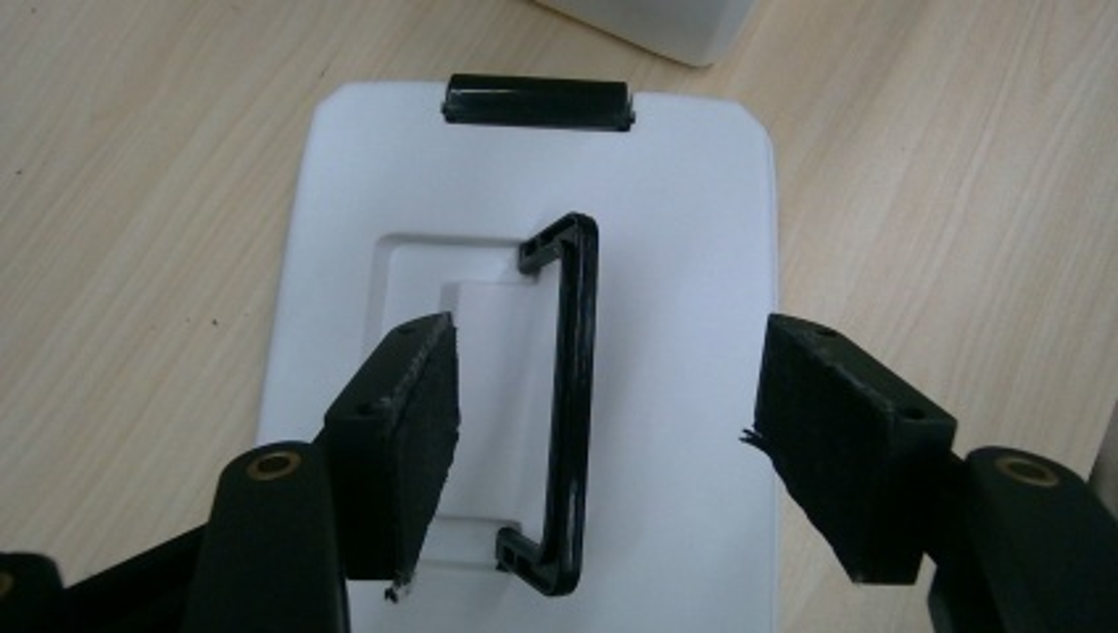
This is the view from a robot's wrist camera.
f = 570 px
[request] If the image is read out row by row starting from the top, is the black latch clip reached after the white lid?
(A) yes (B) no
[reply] B
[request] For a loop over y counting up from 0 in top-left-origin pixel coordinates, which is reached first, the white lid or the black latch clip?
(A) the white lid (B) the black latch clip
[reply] B
